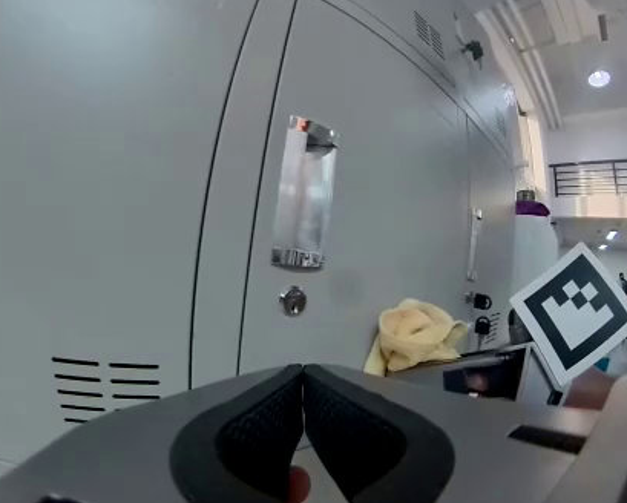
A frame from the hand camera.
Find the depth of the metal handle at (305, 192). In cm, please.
From the viewpoint of this photo, the metal handle at (305, 192) is 15.8 cm away.
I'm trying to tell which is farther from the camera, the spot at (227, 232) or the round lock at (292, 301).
When the spot at (227, 232) and the round lock at (292, 301) are compared by camera distance, the farther is the round lock at (292, 301).
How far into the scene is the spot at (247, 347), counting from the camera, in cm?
From the lens, the spot at (247, 347) is about 14.2 cm away.
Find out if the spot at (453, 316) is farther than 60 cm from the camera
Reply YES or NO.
NO
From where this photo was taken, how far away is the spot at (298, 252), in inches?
In camera coordinates, the spot at (298, 252) has a depth of 6.2 in.
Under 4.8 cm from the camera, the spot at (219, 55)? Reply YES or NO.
NO
